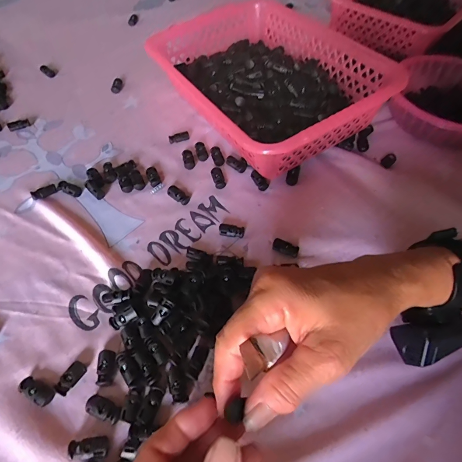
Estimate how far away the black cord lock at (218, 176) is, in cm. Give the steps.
Edges: (214, 167), (222, 188)
Real span ≈ 2.8 cm
Apparent span = √((222 − 214)² + (188 − 167)²) = 22 px
Focal length ≈ 340 px
Depth = focal length × real span ÷ apparent span = 340 × 2.8 ÷ 22 = 43.3 cm
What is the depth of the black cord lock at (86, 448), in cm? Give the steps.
Edges: (67, 448), (109, 448)
Real span ≈ 3.1 cm
Apparent span = 109 − 67 = 42 px
Depth = focal length × real span ÷ apparent span = 340 × 3.1 ÷ 42 = 25.1 cm
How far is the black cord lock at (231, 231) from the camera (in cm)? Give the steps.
Edges: (218, 228), (244, 233)
Real span ≈ 2.9 cm
Apparent span = √((244 − 218)² + (233 − 228)²) = 26 px
Depth = focal length × real span ÷ apparent span = 340 × 2.9 ÷ 26 = 37.9 cm
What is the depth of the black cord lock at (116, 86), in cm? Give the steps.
Edges: (120, 78), (114, 93)
Real span ≈ 2.6 cm
Apparent span = √((120 − 114)² + (93 − 78)²) = 16 px
Depth = focal length × real span ÷ apparent span = 340 × 2.6 ÷ 16 = 55.2 cm
